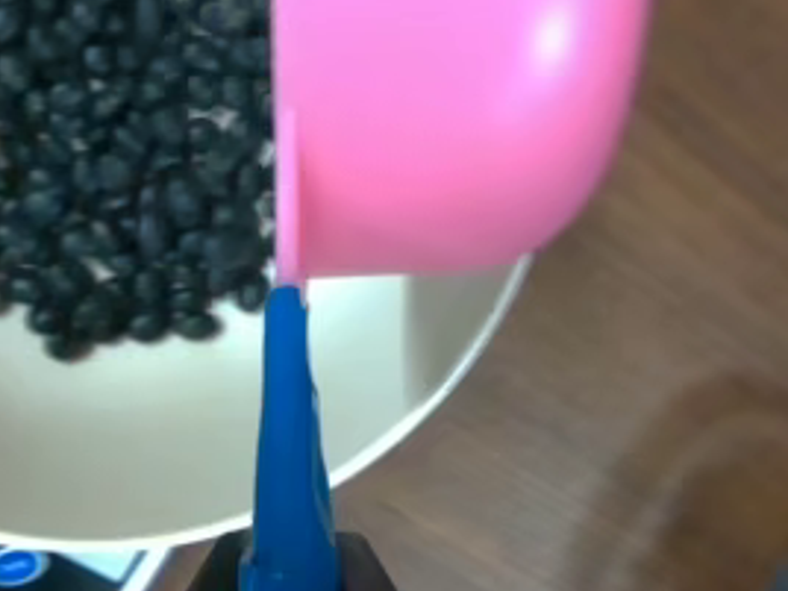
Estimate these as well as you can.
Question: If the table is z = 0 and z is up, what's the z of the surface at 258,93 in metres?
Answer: 0.047 metres.

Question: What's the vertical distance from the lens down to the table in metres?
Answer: 0.275 metres.

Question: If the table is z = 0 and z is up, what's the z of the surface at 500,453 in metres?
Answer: 0.000 metres.

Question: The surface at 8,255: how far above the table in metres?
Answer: 0.046 metres.

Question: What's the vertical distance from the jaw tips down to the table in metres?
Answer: 0.186 metres.

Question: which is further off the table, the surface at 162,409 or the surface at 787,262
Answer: The surface at 162,409.

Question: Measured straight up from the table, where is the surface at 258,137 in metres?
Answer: 0.047 metres.

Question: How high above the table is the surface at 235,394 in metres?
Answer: 0.060 metres.

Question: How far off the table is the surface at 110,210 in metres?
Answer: 0.046 metres.

